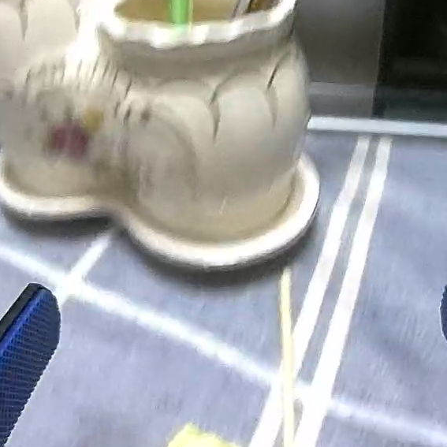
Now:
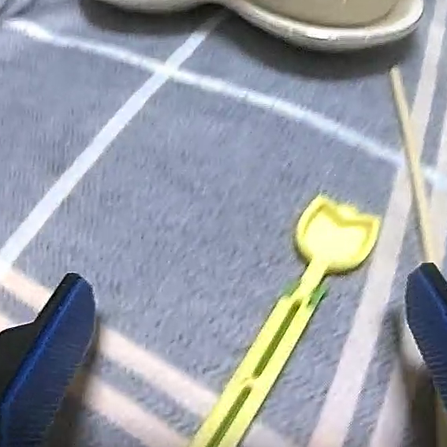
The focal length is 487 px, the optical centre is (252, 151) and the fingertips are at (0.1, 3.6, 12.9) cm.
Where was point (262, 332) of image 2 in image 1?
out of view
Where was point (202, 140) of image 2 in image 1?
[93, 364]
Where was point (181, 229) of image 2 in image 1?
out of view
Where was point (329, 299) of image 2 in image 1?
out of view
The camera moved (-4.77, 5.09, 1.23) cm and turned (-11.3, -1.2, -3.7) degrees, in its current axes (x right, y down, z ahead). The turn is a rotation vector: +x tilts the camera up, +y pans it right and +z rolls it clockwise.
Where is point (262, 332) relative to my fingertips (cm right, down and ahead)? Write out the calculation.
Match in image 1: out of view, so can't triangulate
Estimated depth: about 12.4 cm
Right of the camera: about 0.3 cm
Down from the camera: about 4.9 cm
Offset = (right, down, depth) - fingertips = (0.3, 4.9, 12.4) - (0.1, 3.6, 12.9) = (0.2, 1.3, -0.5) cm
Would closing now pinch that exact spot? maybe
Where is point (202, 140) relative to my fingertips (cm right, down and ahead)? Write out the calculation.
Match in image 1: (93, 364)
Lens distortion: too large to triangulate
Estimated depth: about 18.3 cm
Right of the camera = (x - centre x) * depth / focal length = (202 - 252) * 18.3 / 487 = -1.9 cm
Down from the camera = (y - centre y) * depth / focal length = (140 - 151) * 18.3 / 487 = -0.4 cm
Offset = (right, down, depth) - fingertips = (-1.9, -0.4, 18.3) - (0.1, 3.6, 12.9) = (-2.0, -4.0, 5.4) cm
Would closing now pinch that exact spot? no
